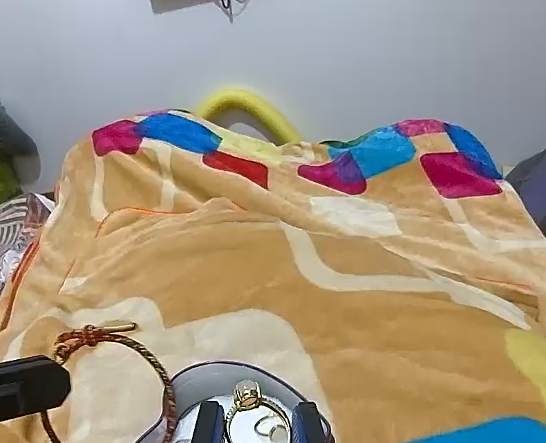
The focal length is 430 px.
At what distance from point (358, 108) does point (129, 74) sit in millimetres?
826

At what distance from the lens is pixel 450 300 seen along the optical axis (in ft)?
0.99

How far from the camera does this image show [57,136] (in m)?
1.63

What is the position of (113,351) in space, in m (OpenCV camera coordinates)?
(-0.121, 0.095, 0.297)

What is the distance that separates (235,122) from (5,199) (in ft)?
3.51

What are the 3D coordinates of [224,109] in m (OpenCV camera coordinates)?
(-0.162, -0.397, 1.467)

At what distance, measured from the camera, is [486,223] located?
1.787 feet

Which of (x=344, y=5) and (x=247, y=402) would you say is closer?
(x=247, y=402)

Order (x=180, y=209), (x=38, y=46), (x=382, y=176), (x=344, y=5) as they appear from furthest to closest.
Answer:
(x=38, y=46) → (x=344, y=5) → (x=382, y=176) → (x=180, y=209)

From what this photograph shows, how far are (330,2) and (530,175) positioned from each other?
2.755 ft

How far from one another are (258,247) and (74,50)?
1.48 meters

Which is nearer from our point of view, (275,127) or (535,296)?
(535,296)

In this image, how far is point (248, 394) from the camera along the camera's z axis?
149 millimetres

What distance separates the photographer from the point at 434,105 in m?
1.36

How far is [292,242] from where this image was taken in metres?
0.37

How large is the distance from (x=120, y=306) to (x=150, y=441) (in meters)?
0.17

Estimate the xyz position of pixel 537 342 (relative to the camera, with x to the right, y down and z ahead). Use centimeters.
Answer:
(19.0, 7.6, 25.4)

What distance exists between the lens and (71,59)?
1.46 metres

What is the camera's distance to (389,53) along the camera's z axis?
1.31 meters

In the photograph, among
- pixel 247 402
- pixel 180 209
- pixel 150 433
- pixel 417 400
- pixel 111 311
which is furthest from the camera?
pixel 180 209

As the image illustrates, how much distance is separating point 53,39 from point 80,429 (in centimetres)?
164.1

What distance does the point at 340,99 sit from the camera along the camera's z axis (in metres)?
1.42
